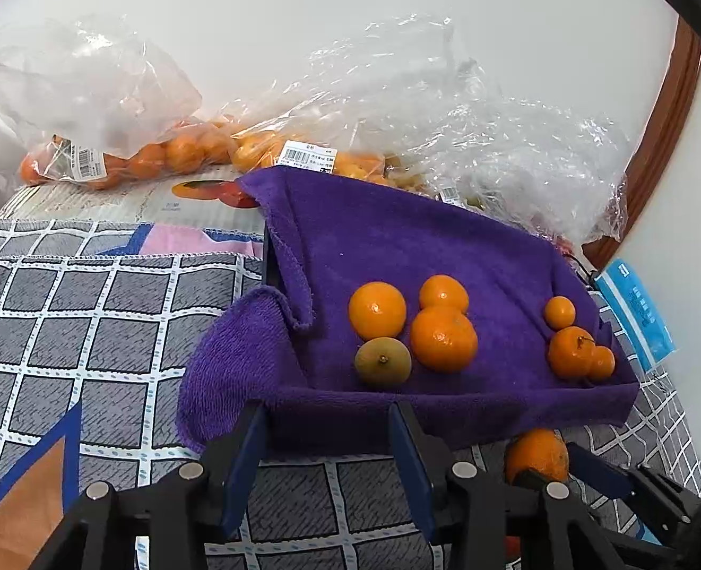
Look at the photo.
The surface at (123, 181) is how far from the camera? 239mm
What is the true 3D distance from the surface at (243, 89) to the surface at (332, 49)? 115mm
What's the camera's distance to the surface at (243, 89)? 311mm
